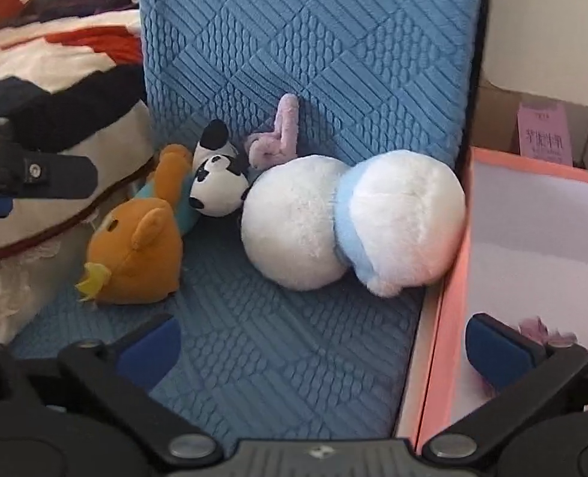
Query: In terms of depth, which comes first from the camera: the small purple plush at [277, 134] or the spot at [370, 378]? Reply in plain English.
Result: The spot at [370, 378] is closer.
Query: In terms of distance to the camera, which is greater: the blue quilted seat at [292, 338] or the spot at [489, 206]? Reply in plain English.
Result: The spot at [489, 206], by depth.
Query: Where in the image do you see the panda, and how far from the camera (in m)?
Result: [214, 182], 0.420 meters
Query: Locate an orange bear and estimate the distance from the camera (m).
Result: [136, 254], 0.372 meters
Query: what is distance of the spot at [54, 72] to the camera
Reply in plain English.
Result: 0.461 meters from the camera.
